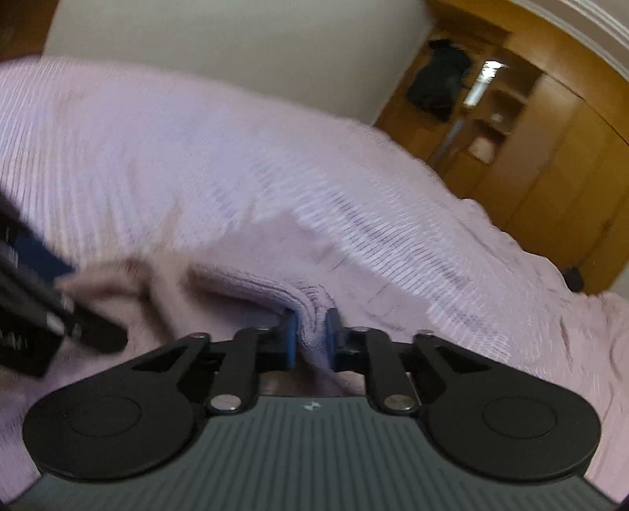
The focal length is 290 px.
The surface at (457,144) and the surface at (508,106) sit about 74 centimeters from each other.
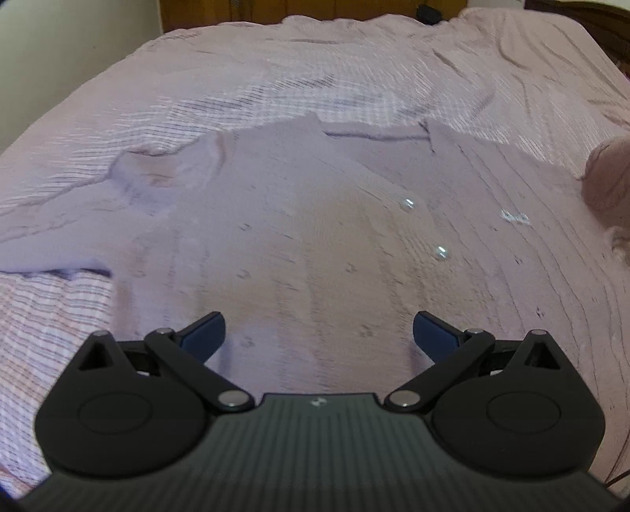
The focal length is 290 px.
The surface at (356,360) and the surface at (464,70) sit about 79 centimeters from each other.
